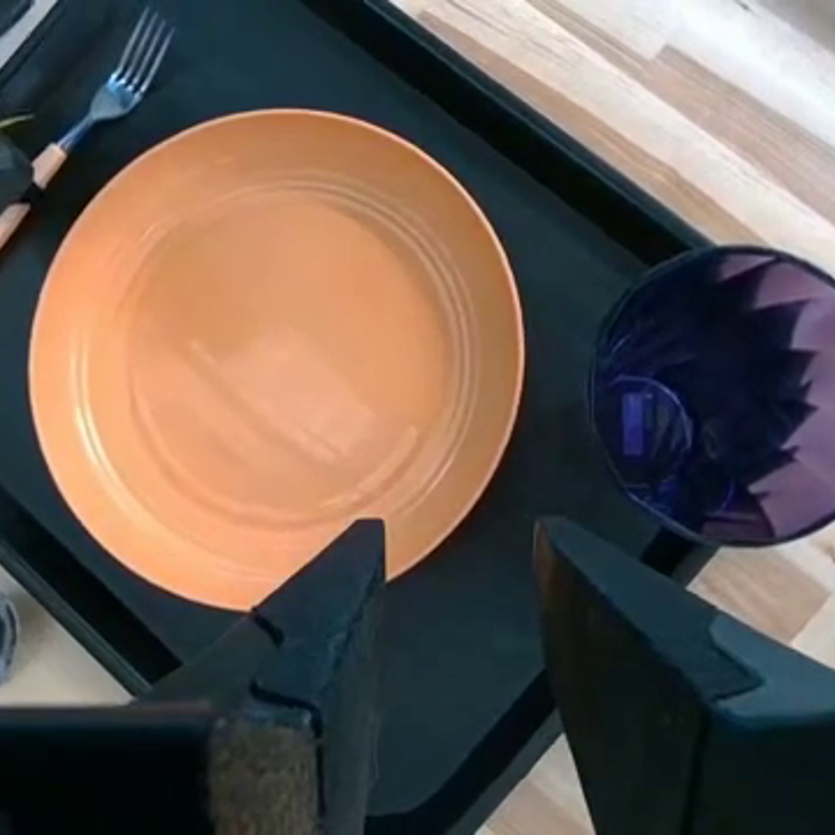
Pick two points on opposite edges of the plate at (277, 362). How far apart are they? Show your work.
Actual span ≈ 24.9 cm
Edges: (33, 405), (518, 302)
Apparent span = √((518 - 33)² + (405 - 302)²) = 496 px
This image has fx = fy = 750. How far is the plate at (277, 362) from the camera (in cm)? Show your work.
Depth = focal length · actual span / apparent span = 750 · 24.9 / 496 = 37.7 cm
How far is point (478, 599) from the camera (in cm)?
38.2
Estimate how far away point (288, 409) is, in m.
0.397
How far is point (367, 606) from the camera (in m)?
0.079
